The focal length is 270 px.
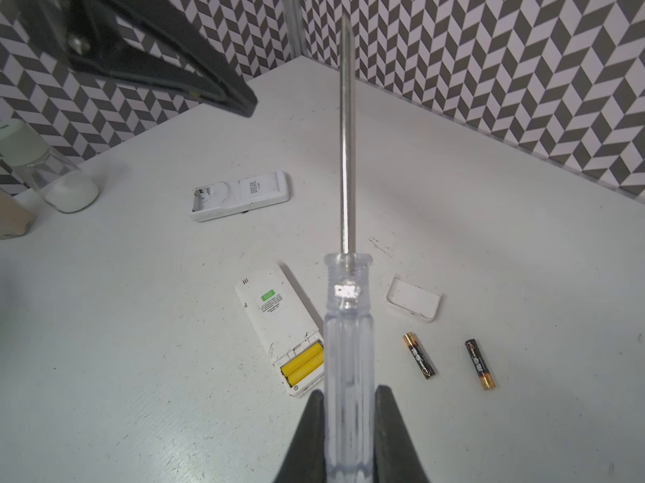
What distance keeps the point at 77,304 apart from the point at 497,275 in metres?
0.509

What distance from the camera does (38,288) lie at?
0.378 meters

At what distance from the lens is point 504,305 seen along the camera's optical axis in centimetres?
27.5

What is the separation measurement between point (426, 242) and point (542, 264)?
0.435 feet

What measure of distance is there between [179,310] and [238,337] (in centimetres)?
8.4

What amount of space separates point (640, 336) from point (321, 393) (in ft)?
1.162

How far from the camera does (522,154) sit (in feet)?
1.392

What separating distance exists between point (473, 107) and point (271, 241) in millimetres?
412

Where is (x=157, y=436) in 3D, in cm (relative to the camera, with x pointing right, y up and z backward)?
(-15.0, -16.8, -25.1)

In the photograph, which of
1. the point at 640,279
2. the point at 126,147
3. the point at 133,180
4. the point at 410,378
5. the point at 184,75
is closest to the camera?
the point at 184,75

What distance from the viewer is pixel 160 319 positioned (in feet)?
1.060

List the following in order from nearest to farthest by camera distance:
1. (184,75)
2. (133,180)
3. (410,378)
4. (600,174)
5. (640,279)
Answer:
(184,75)
(410,378)
(640,279)
(600,174)
(133,180)

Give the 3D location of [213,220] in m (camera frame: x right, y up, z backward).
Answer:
(-0.157, 0.026, -0.410)

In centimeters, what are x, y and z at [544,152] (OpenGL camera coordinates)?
(35.3, 13.4, -41.0)

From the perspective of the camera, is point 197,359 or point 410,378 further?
point 197,359

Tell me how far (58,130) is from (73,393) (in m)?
0.505

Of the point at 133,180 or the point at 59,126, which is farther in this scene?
the point at 59,126

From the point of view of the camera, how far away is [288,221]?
1.277 feet

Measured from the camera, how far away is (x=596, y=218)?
1.086ft

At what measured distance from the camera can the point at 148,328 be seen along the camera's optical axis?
31.9cm

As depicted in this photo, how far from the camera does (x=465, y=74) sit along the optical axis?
45.5 cm

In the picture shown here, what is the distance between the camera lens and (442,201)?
0.376 m

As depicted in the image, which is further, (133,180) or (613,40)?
(133,180)
